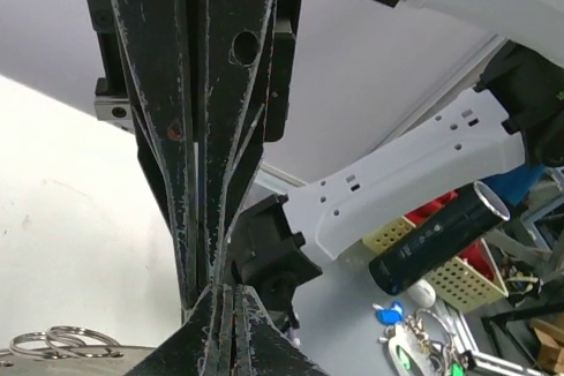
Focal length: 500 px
<question>Can you tell how far the black cylinder is from the camera? Give it in mm.</question>
<answer>It's roughly 683 mm from the lens.</answer>
<question>Can you tell how far the yellow basket at column 465, row 288 is from the camera? Give it in mm.</question>
<answer>It's roughly 860 mm from the lens.</answer>
<question>From end to end, how long is the black cylinder? Give it in mm.</question>
<answer>around 210 mm</answer>
<question>Tell me the width of the black cylinder in the real world. Give it in mm.</question>
<answer>Best guess: 63 mm.</answer>
